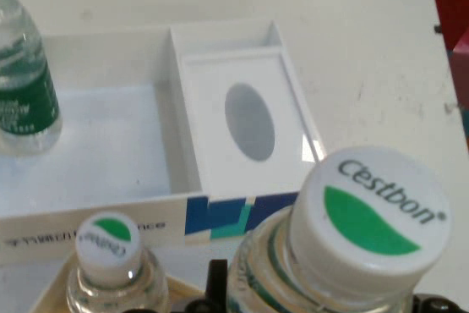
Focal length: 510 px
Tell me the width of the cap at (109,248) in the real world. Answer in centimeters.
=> Somewhere near 3.0 cm.
